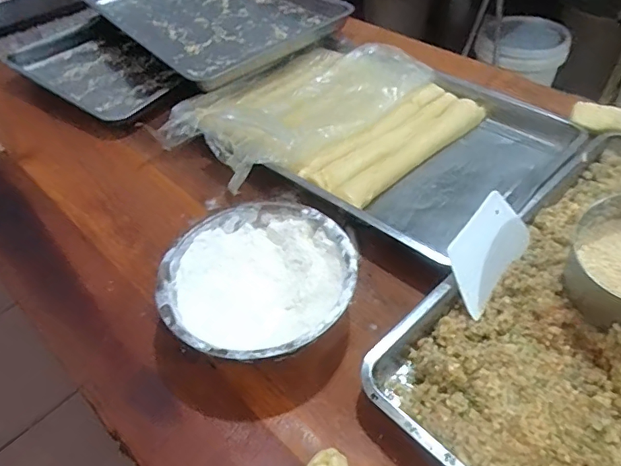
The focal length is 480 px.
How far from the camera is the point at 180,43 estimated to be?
3.511 feet

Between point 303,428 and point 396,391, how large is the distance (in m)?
0.11

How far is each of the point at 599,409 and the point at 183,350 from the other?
0.45m

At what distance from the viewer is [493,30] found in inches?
63.65

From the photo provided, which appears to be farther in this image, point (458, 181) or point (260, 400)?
point (458, 181)

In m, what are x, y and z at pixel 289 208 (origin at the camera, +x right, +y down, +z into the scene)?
(-0.028, -0.032, 0.630)

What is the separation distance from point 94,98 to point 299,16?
472 mm

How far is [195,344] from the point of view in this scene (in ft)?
1.63

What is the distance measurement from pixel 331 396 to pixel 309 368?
0.140ft

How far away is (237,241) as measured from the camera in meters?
0.63

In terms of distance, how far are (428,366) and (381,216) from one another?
0.26 m

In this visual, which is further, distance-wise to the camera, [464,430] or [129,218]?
[129,218]

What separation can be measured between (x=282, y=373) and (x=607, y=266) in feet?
1.25

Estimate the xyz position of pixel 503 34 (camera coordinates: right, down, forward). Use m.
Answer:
(0.645, -0.664, 1.619)

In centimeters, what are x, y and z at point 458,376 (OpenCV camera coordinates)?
(15.3, 14.7, 49.7)

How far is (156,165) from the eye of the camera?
83.0 cm

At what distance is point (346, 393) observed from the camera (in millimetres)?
539

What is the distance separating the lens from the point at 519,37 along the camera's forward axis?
1646 mm

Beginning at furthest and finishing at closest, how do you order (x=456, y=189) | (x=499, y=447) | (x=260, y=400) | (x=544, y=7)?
(x=544, y=7) > (x=456, y=189) > (x=260, y=400) > (x=499, y=447)

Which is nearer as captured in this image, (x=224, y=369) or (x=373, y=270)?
(x=224, y=369)

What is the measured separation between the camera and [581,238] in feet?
1.81

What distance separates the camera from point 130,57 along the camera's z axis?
103.0 cm

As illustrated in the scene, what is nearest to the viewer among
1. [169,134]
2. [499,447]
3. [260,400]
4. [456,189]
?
[499,447]
